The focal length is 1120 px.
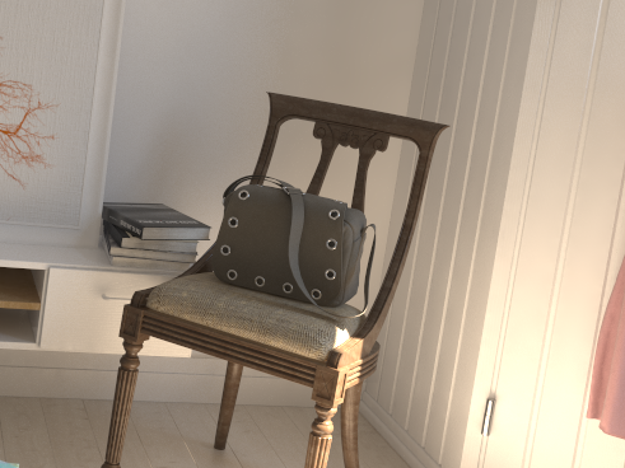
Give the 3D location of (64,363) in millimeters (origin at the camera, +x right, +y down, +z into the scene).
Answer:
(-657, 339, 2992)

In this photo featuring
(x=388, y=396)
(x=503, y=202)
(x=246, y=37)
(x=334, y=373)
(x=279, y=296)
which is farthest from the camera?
(x=388, y=396)

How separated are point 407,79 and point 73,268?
1.10 metres

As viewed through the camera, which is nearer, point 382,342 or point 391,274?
point 391,274

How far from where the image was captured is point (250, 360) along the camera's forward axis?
92.0 inches

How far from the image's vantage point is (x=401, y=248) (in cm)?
256

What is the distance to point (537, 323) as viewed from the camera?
262 centimetres

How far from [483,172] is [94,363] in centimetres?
114

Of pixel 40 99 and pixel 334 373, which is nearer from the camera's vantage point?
pixel 334 373

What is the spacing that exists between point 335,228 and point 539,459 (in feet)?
2.44

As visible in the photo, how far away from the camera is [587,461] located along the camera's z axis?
2.60 m

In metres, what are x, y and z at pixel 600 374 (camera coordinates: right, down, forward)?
(0.62, 0.30, 2.51)

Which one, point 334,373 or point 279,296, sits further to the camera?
point 279,296

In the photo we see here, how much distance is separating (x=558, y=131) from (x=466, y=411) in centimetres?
70

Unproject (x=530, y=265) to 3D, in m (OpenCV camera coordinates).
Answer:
(0.49, 0.07, 2.60)

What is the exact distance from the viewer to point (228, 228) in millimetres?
2456

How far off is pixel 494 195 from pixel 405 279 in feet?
1.68

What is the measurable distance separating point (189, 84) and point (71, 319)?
70 centimetres

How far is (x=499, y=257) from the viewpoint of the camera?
2.63 m

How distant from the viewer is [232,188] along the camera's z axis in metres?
2.52

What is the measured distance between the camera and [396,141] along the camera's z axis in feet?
10.4

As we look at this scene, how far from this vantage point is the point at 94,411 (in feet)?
9.71

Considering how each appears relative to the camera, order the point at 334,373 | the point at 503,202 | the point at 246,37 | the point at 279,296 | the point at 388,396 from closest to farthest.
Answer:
the point at 334,373
the point at 279,296
the point at 503,202
the point at 246,37
the point at 388,396
